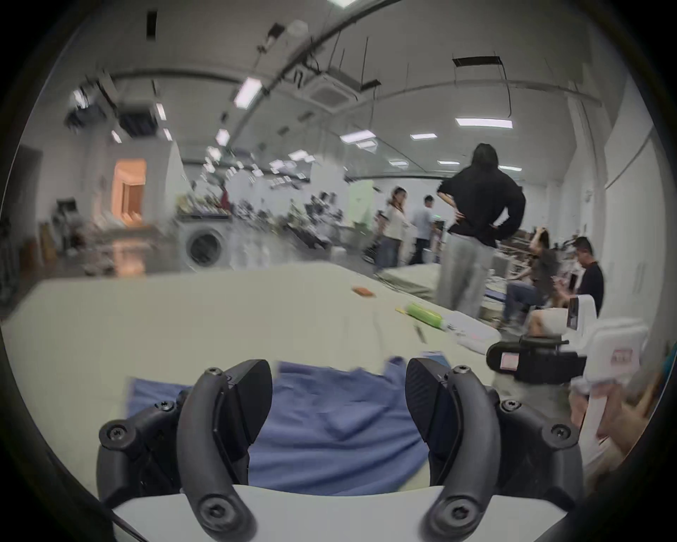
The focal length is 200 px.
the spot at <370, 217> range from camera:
5.5 meters.
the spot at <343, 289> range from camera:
1.0 meters.
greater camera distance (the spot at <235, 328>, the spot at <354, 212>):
The spot at <354, 212>.
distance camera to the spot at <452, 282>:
1.2 meters.
